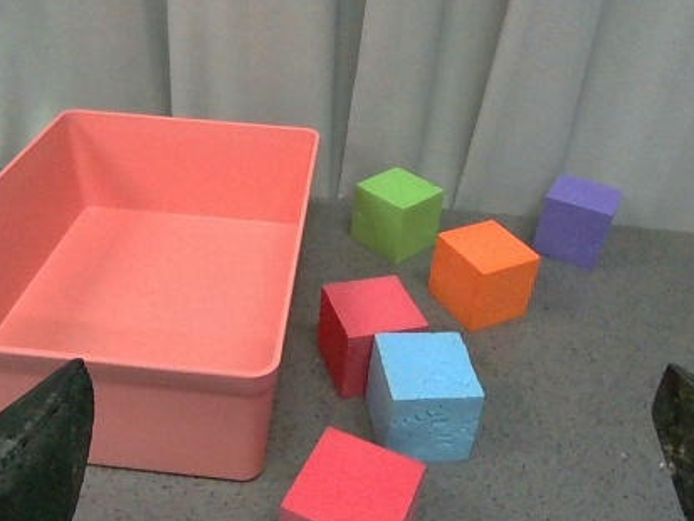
[request] How far is the point at (350,96) beyond the point at (205,294) as seen from the camera? (Unit: meters)
[reply] 0.11
[request] How far away from the viewer does the pale curtain at (442,2) sit? (Unit: meters)
[reply] 0.61
[request] Is the point at (614,328) at a shallower depth than the point at (419,353)?
[reply] No.
